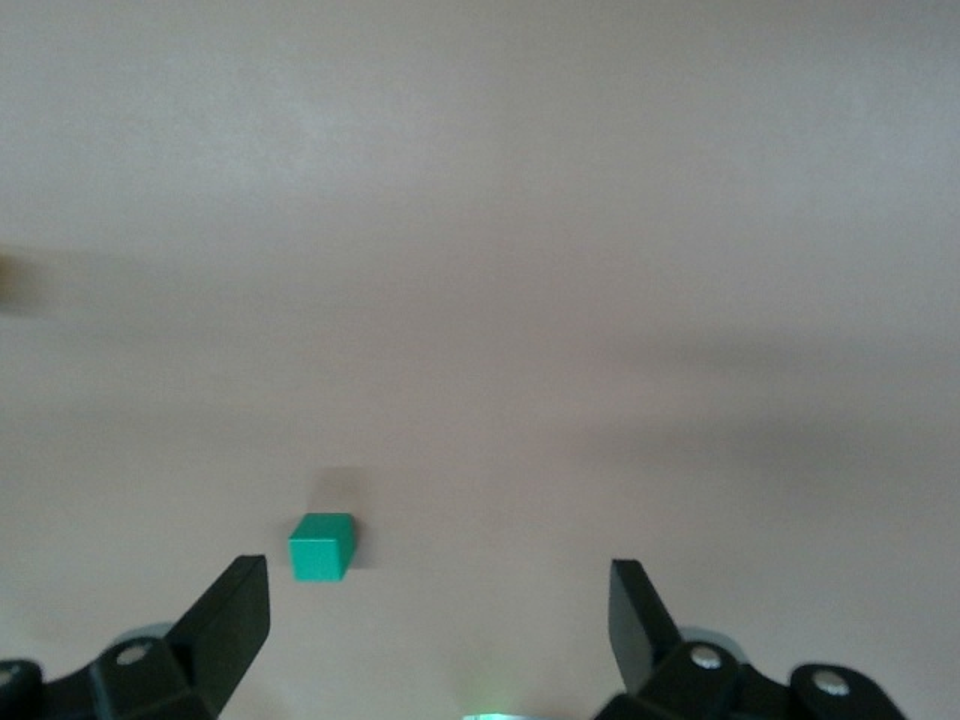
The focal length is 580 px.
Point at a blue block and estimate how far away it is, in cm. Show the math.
Position in the image: (321, 540)
Edges: (321, 513), (321, 581)
Size in the image = 581 - 513 = 68 px
Physical size ≈ 6.7 cm
Depth = focal length · physical size / size in the image = 580 · 6.7 / 68 = 57.1 cm
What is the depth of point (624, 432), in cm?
56.6
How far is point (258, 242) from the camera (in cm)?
54.1
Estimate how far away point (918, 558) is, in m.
0.581
